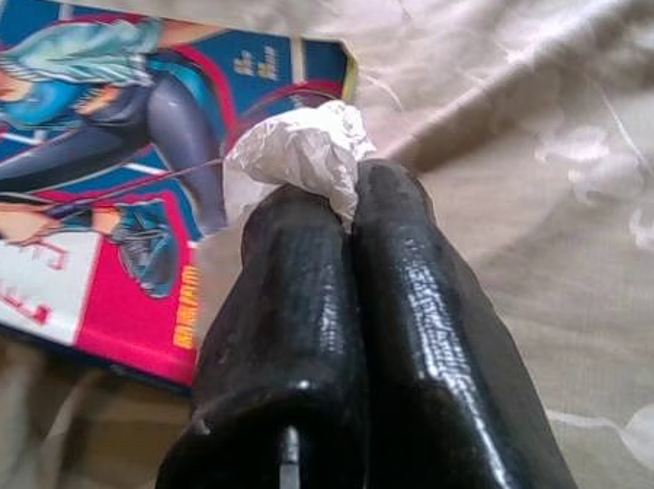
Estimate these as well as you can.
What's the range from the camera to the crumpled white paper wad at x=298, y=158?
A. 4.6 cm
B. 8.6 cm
B
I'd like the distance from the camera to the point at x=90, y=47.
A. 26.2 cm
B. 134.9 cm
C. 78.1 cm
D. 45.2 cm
A
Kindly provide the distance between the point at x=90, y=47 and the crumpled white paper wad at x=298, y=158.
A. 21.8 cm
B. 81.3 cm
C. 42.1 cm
A
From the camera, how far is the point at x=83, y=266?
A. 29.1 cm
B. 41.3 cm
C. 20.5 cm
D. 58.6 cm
C
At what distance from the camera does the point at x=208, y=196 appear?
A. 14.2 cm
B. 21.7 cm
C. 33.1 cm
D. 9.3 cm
B
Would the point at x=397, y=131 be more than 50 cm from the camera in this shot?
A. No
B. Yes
A
